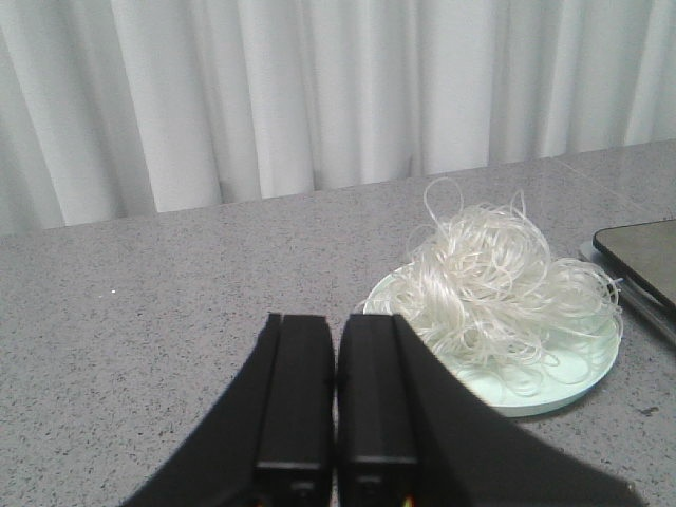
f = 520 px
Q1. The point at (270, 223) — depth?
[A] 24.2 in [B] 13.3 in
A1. A

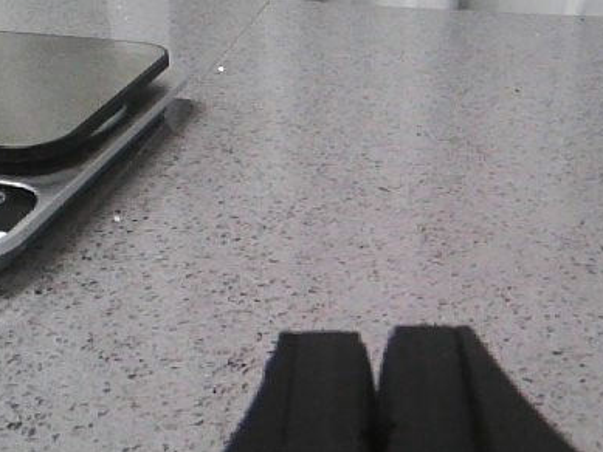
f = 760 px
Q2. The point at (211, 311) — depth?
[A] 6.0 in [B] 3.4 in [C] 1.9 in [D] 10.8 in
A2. D

